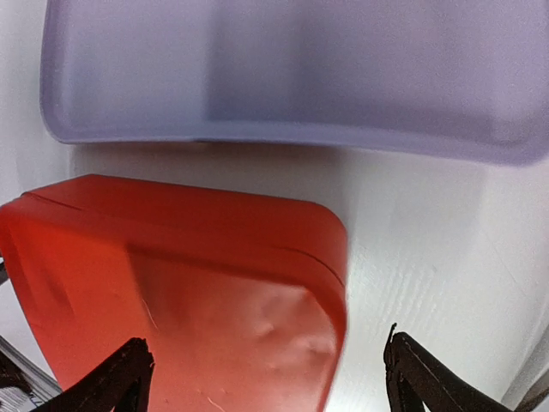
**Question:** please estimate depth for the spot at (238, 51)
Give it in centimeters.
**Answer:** It's roughly 12.6 cm from the lens.

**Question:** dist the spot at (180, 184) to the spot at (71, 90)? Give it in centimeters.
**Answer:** Best guess: 10.8 cm.

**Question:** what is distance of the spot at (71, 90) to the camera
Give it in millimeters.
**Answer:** I'd say 158 mm.

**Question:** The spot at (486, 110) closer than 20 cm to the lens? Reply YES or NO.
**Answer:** YES

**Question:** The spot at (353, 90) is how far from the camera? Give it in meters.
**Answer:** Estimated at 0.118 m.

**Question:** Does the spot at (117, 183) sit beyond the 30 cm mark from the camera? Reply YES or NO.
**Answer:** NO

